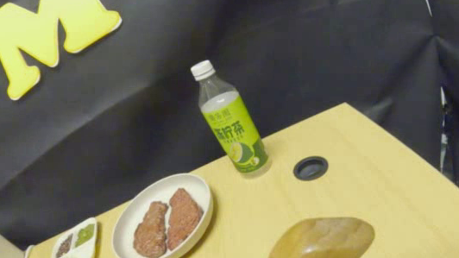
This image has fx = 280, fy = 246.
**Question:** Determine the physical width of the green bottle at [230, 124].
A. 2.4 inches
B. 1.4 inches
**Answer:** A

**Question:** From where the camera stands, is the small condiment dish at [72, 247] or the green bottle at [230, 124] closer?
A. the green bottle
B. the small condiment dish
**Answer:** A

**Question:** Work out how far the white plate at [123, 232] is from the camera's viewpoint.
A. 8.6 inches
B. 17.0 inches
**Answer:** B

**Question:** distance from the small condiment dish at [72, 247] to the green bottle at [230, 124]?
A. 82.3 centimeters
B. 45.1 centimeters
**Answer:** B

